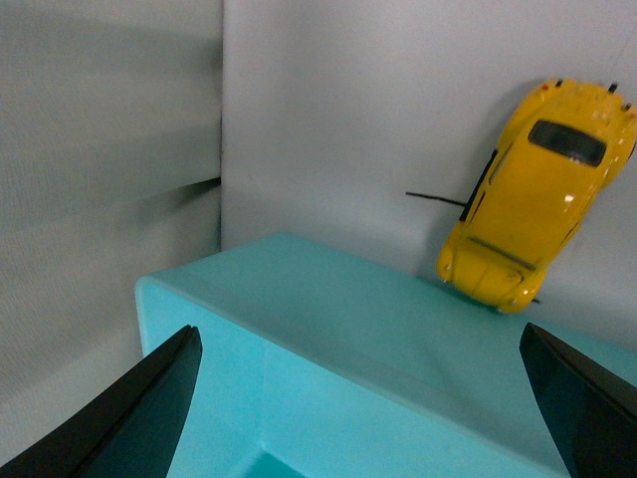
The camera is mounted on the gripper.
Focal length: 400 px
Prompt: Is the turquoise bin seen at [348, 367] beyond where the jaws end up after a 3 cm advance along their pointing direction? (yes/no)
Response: No.

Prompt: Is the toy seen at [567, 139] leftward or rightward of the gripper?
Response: It's right for the toy seen at [567, 139].

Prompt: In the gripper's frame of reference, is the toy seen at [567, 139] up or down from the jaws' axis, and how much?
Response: It's 31 mm up in the gripper's frame.

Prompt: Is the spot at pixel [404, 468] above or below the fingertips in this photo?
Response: The spot at pixel [404, 468] appears below the fingertips in the photo.

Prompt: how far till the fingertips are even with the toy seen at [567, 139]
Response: Something like 66 mm.

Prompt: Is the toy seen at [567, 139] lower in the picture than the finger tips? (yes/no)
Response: No.

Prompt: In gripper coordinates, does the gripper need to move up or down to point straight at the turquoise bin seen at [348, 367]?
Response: The gripper should go down.

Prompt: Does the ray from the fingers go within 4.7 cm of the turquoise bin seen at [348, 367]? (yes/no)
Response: Yes.

